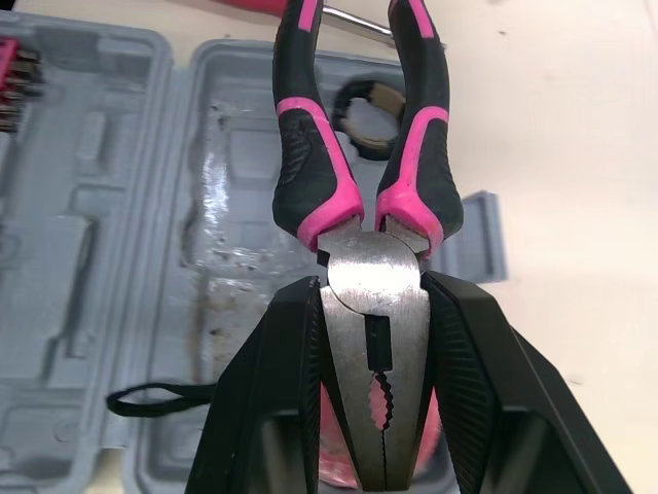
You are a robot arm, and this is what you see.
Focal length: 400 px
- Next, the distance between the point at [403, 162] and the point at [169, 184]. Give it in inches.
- ~4.3 inches
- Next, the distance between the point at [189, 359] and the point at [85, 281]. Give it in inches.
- ~2.1 inches
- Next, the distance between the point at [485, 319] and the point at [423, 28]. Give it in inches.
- ~3.7 inches
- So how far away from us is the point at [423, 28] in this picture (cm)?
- ~12.0 centimetres
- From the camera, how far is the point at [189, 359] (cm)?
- ~15.1 centimetres
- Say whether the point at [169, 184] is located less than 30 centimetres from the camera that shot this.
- Yes
